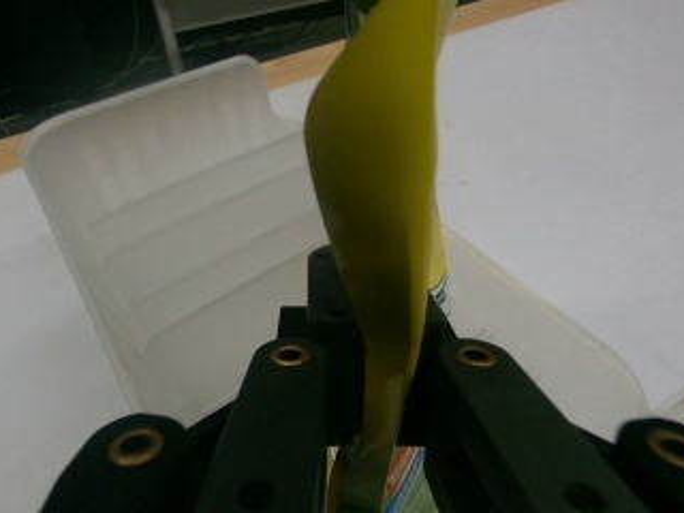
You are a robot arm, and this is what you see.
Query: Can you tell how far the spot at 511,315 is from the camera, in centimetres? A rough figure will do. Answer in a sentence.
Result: The distance from the camera to the spot at 511,315 is 24 cm.
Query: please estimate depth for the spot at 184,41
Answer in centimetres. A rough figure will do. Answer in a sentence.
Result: The spot at 184,41 lies at roughly 152 cm from the camera.
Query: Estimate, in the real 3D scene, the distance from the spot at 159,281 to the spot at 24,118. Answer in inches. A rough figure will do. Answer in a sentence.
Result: A string stretched from the spot at 159,281 to the spot at 24,118 would measure 66 in.
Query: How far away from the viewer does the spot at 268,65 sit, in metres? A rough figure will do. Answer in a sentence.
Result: The range from the camera to the spot at 268,65 is 0.47 m.
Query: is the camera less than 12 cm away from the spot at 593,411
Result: No.
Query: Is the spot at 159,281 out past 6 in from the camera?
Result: Yes.
